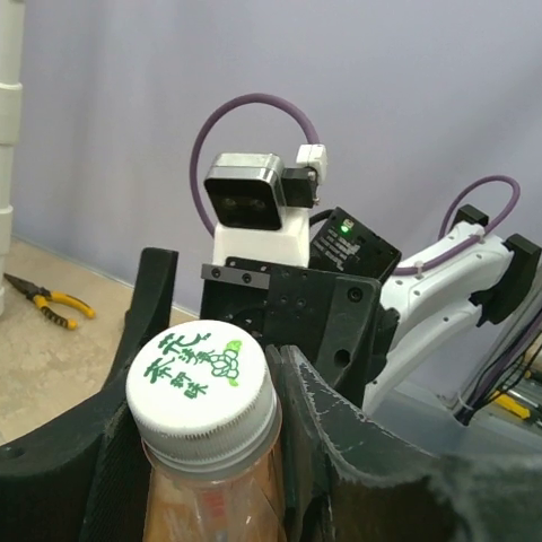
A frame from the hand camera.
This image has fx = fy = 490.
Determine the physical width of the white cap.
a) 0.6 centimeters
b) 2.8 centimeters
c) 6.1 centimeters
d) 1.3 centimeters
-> b
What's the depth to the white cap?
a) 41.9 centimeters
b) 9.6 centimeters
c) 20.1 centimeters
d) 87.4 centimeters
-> b
